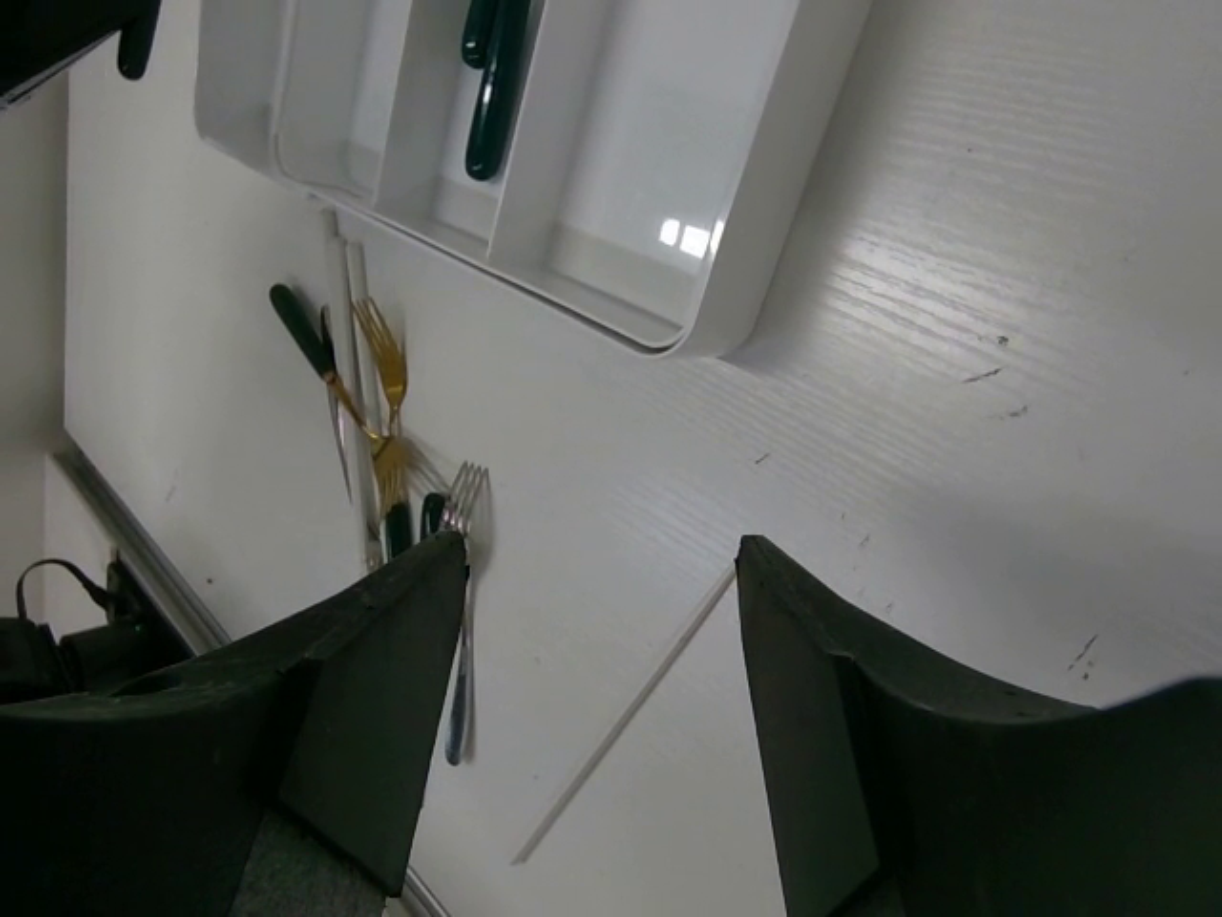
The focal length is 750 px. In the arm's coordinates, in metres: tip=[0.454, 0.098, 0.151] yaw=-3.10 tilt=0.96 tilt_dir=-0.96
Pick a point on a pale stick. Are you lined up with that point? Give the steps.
Pale stick: pixel (627, 715)
Going straight down, the gripper lands at: (853, 477)
Gap right in the image: about -0.099 m
Gap up in the image: about -0.114 m
Image right, in the arm's axes = (cos(yaw), sin(yaw)) = (cos(-3.10), sin(-3.10)) = (-0.999, -0.042)
Image up, in the arm's axes = (-sin(yaw), cos(yaw)) = (0.042, -0.999)
Move = gap right * image right + gap up * image up = -0.099 * (-0.999, -0.042) + (-0.114) * (0.042, -0.999) = (0.094, 0.118) m
Goal = tip + move = (0.454, 0.098) + (0.094, 0.118) = (0.548, 0.216) m
Length of the move = sqrt(0.094^2 + 0.118^2) = 0.151 m
Lined up (within 0.02 m)? 0.151 >= 0.02, so no
